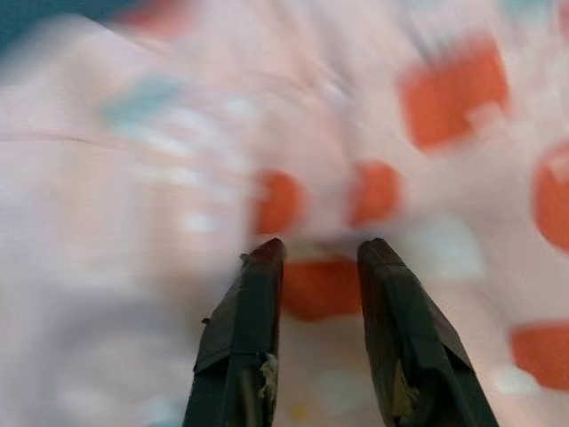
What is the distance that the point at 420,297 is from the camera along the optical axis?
7.4 cm

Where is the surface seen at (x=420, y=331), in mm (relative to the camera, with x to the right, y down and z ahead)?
(26, 23, 67)

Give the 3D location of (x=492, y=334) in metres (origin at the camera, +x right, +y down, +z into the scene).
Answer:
(0.056, 0.033, 0.094)

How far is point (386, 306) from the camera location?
75 mm

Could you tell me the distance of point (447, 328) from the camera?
71 mm

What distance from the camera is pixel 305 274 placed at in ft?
0.331

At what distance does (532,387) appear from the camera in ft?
0.301

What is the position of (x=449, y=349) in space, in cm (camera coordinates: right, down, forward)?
(3.1, 2.6, 6.6)

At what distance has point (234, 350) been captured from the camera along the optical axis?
0.065 metres

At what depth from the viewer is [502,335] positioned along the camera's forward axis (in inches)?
3.67

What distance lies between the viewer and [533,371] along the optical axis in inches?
3.59

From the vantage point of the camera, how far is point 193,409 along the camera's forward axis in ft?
0.198
